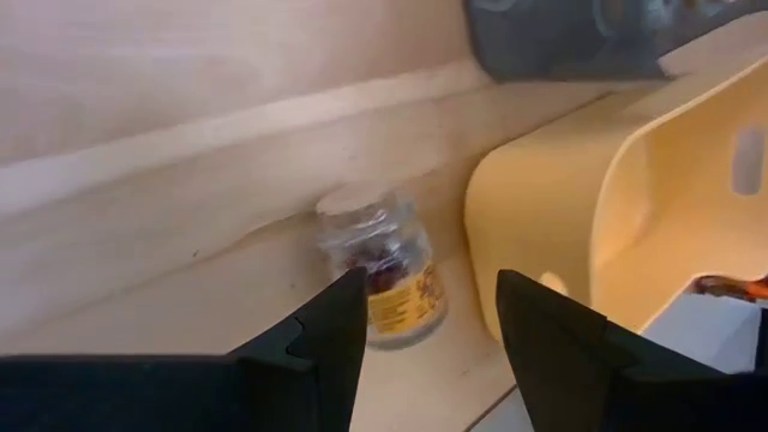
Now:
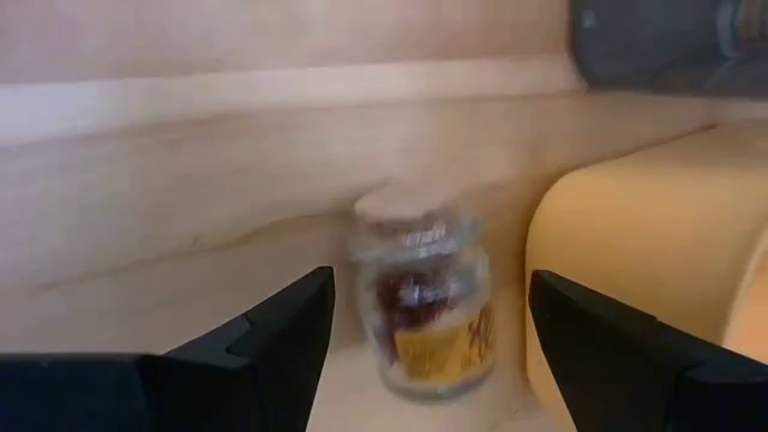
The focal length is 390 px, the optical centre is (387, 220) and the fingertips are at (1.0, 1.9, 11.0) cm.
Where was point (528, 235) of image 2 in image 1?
[465, 205]
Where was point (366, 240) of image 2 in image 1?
[329, 231]
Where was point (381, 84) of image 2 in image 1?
[322, 108]
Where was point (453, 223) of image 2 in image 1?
[391, 208]
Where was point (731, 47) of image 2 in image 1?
[605, 27]
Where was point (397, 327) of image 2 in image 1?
[364, 292]
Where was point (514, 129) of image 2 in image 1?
[438, 125]
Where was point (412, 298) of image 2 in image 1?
[371, 269]
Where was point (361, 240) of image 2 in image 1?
[326, 232]
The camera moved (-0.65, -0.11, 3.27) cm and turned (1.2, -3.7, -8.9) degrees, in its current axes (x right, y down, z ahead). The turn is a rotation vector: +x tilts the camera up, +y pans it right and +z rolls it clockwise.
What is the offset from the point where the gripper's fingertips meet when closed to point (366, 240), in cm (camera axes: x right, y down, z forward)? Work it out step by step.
Same point in image 1: (329, 231)
Lens distortion: small
With the camera's turn undone = (329, 231) rotated by (-1.2, 3.7, 8.9) degrees = (353, 232)
Parallax in x = 353 - 366 = -13 px
Pixels from centre = 353 - 387 = -34 px
Depth = (focal length * move right - pixels from centre * move ahead) / parallax = (390 * (-0.65) - (-34) * 3.27) / (-13) = (-253.5 - (-111.18)) / (-13) = -142.32 / (-13) = 10.9 cm
Right of the camera = (x - centre x) * depth / focal length = (366 - 387) * 10.9 / 390 = -0.6 cm
Down from the camera = (y - centre y) * depth / focal length = (240 - 220) * 10.9 / 390 = 0.6 cm
Offset = (right, down, depth) - fingertips = (-0.6, 0.6, 10.9) - (1.0, 1.9, 11.0) = (-1.6, -1.3, -0.1) cm
Would the fingertips close on that exact spot? maybe
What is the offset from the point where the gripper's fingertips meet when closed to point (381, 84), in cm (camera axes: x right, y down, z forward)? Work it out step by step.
Same point in image 1: (322, 108)
Lens distortion: small
With the camera's turn undone = (322, 108) rotated by (-1.2, 3.7, 8.9) degrees = (365, 111)
Parallax in y = 111 - 84 = 27 px
Pixels from centre = 111 - 220 = -109 px
Depth = (focal length * move down - pixels from centre * move ahead) / parallax = (390 * (-0.11) - (-109) * 3.27) / 27 = (-42.9 - (-356.43)) / 27 = 313.53 / 27 = 11.6 cm
Right of the camera = (x - centre x) * depth / focal length = (381 - 387) * 11.6 / 390 = -0.2 cm
Down from the camera = (y - centre y) * depth / focal length = (84 - 220) * 11.6 / 390 = -4.0 cm
Offset = (right, down, depth) - fingertips = (-0.2, -4.0, 11.6) - (1.0, 1.9, 11.0) = (-1.2, -5.9, 0.6) cm
Would the fingertips close on that exact spot? no
